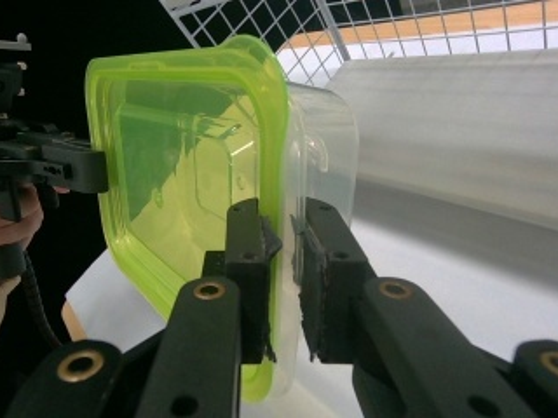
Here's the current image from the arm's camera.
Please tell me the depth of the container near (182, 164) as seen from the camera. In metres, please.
approx. 0.175 metres
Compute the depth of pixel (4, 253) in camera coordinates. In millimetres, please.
approx. 255 millimetres
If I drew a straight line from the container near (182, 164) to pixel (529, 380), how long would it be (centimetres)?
approx. 15.0 centimetres
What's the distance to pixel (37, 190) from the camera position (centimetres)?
approx. 24.8 centimetres
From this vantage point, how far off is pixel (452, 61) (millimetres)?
approx. 374 millimetres
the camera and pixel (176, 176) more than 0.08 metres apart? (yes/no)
yes
